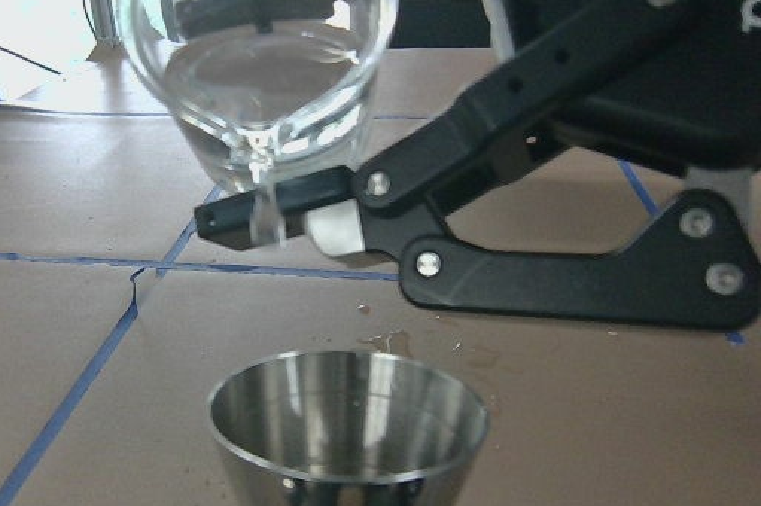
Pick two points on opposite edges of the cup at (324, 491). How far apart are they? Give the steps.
Real span ≈ 5.5 cm
Opposite edges: (236, 491), (457, 491)
Apparent span = 457 − 236 = 221 px
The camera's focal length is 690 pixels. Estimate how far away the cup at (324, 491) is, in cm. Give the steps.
Depth = focal length × real span / apparent span = 690 × 5.5 / 221 = 17.2 cm
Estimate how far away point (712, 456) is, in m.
0.354
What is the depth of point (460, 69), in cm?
106.2
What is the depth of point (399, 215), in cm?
14.2
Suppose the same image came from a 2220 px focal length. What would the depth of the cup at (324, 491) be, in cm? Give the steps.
Depth = focal length × real span / apparent span = 2220 × 5.5 / 221 = 55.2 cm
